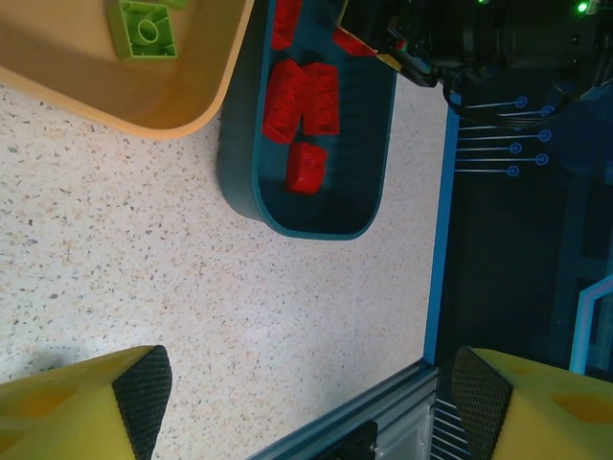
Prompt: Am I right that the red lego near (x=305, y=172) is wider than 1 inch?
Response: Yes

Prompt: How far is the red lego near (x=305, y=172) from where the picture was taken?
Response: 14 inches

